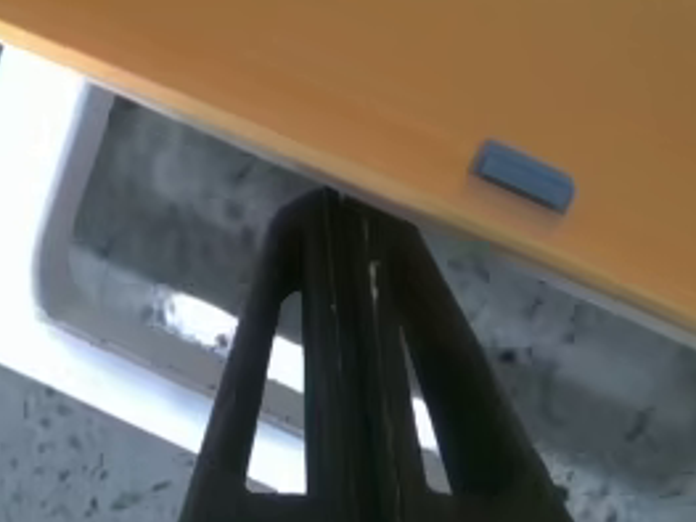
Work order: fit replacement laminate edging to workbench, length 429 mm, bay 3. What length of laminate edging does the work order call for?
429 mm
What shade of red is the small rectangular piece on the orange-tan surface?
The small rectangular piece isn't red; it is blue-grey.
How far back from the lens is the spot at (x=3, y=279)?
6.0 in
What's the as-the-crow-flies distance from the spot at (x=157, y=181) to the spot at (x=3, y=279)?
1.4 in
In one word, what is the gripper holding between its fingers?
Nothing
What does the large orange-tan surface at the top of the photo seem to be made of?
wood or wood-look laminate
